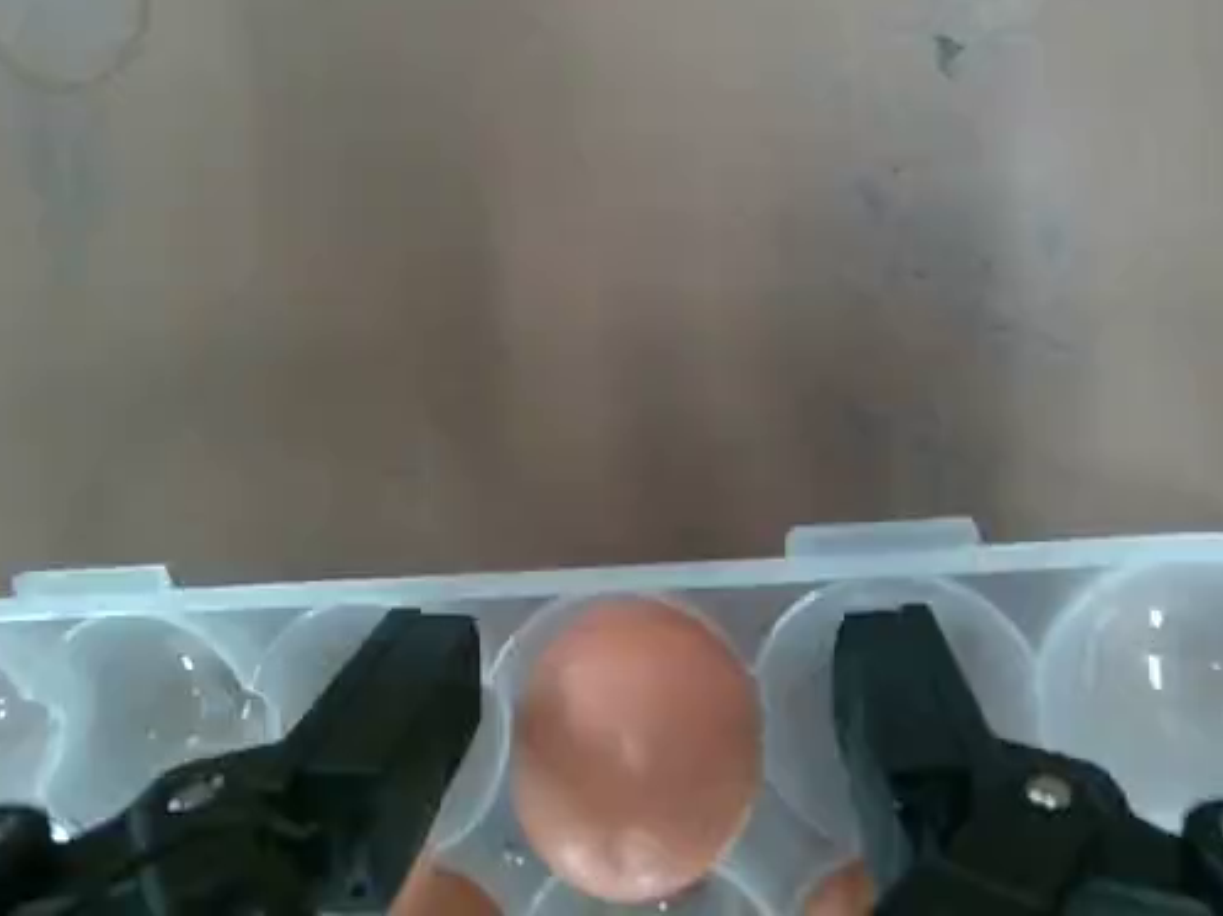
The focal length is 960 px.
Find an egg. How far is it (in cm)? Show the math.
Location: (636, 717)
Opposite edges: (515, 751), (759, 751)
Apparent size = 759 − 515 = 244 px
Physical size ≈ 4.0 cm
Depth = focal length × physical size / apparent size = 960 × 4.0 / 244 = 15.7 cm
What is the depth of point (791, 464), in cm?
18.7
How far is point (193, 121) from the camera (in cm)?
20.0
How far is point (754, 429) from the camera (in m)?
0.188
